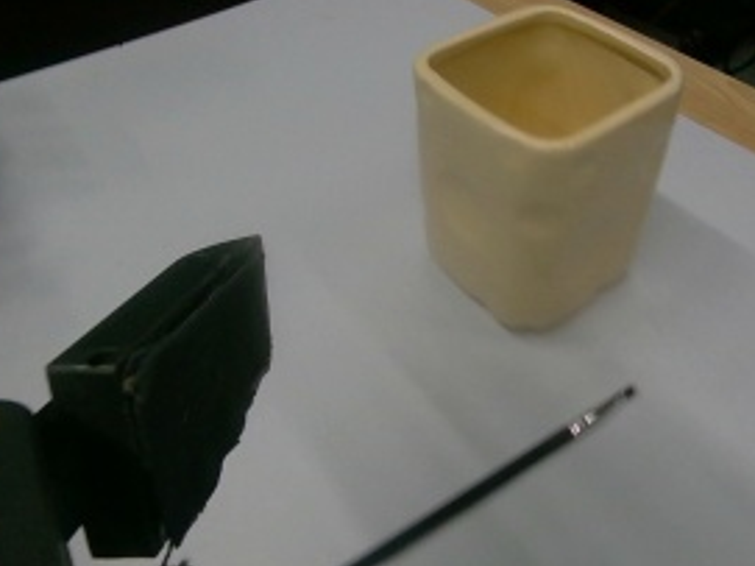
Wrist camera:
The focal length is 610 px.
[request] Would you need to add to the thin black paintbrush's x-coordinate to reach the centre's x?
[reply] No.
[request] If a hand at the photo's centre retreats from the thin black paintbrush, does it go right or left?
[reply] Left.
